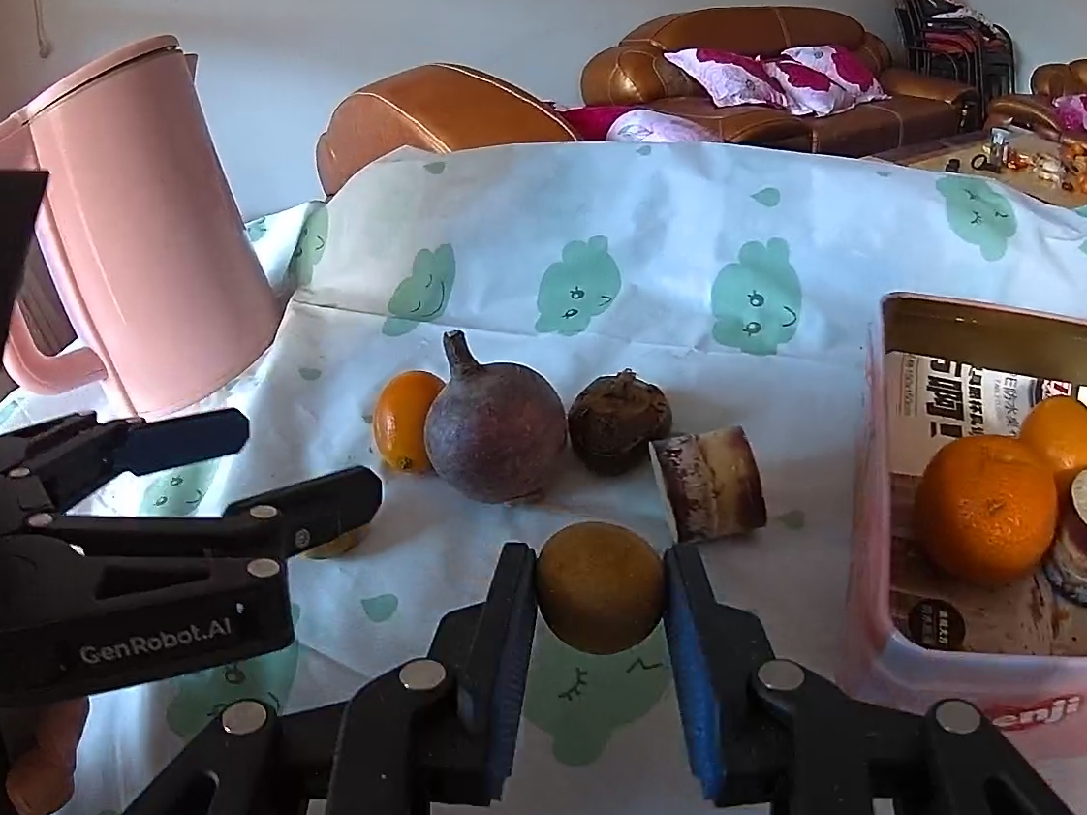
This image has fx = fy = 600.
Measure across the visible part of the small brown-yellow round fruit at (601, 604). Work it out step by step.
Physical size: about 2.7 cm
Endpoints: (601, 521), (601, 655)
Size in the image = 655 - 521 = 134 px
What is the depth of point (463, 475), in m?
0.190
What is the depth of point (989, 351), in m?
0.201
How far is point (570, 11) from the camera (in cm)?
223.1
